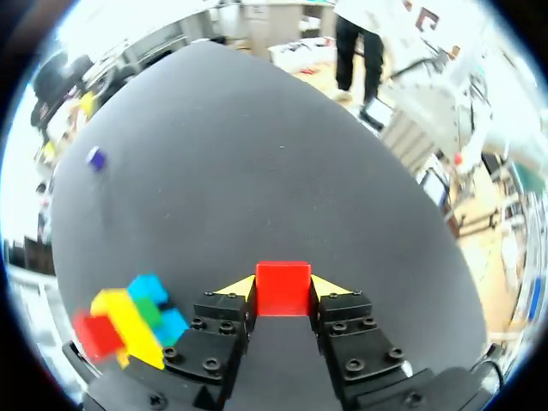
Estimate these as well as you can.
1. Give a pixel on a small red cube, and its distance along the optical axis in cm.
(283, 291), 10 centimeters
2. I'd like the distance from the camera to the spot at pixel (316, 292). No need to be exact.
Around 8 centimeters
